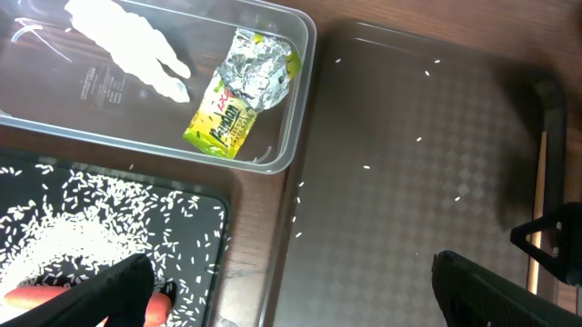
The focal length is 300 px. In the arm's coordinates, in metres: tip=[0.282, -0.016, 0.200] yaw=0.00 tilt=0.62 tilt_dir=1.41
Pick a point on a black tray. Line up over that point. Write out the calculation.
Black tray: pixel (35, 176)
Spot straight below the gripper: (267, 228)
Offset right in the picture ≈ -0.226 m
Offset up in the picture ≈ 0.048 m
Picture right, in the arm's axes = (cos(yaw), sin(yaw)) = (cos(0.00), sin(0.00)) = (1.000, 0.000)
Picture up, in the arm's axes = (-sin(yaw), cos(yaw)) = (0.000, 1.000)
Move = offset right × picture right + offset up × picture up = -0.226 × (1.000, 0.000) + 0.048 × (0.000, 1.000) = (-0.226, 0.048) m
Goal = tip + move = (0.282, -0.016) + (-0.226, 0.048) = (0.056, 0.032) m
Distance to move = √((-0.226)² + 0.048²) = 0.231 m
Lined up before moving (within 0.02 m)? 0.231 ≥ 0.02, so no
